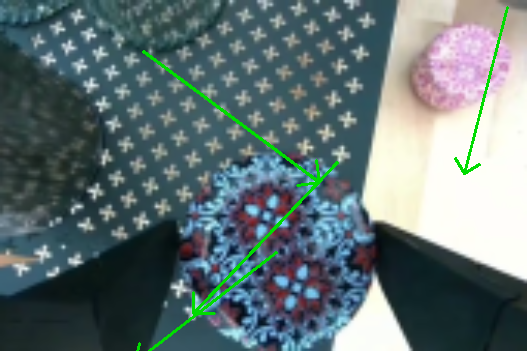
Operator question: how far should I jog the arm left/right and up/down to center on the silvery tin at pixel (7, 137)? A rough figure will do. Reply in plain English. I'd say 0.08 meters to the left and 0.04 meters up.
